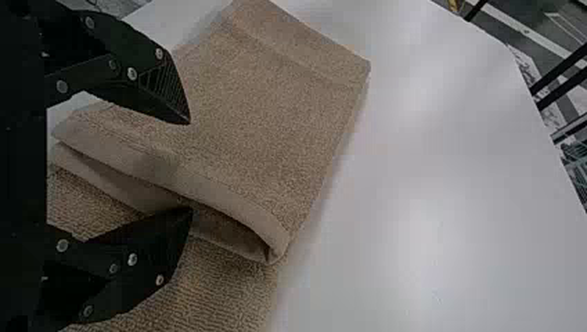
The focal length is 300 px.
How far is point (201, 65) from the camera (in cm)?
27.1
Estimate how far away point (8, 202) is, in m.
0.084
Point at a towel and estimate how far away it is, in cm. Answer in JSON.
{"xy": [274, 79], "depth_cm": 29.4}
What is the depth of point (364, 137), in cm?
31.1
